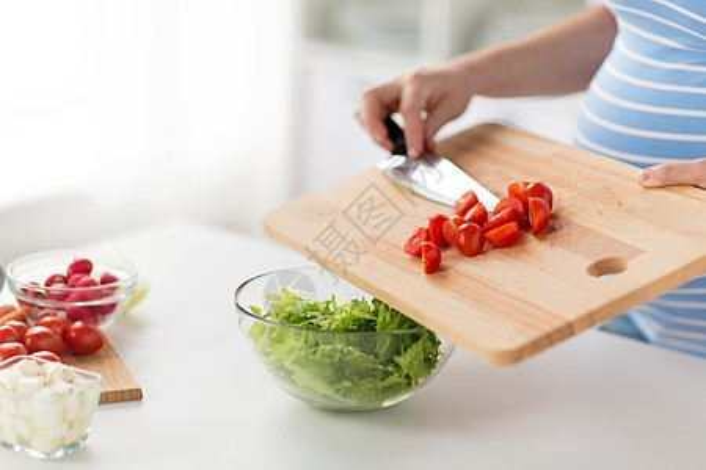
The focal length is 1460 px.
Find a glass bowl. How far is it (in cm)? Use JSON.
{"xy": [334, 350], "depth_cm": 129.9}
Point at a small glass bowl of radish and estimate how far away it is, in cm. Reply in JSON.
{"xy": [72, 285], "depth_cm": 148.7}
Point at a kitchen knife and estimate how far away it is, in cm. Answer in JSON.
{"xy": [430, 173], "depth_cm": 153.7}
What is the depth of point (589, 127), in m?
1.63
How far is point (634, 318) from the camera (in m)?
1.61
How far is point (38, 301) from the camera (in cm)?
146.2
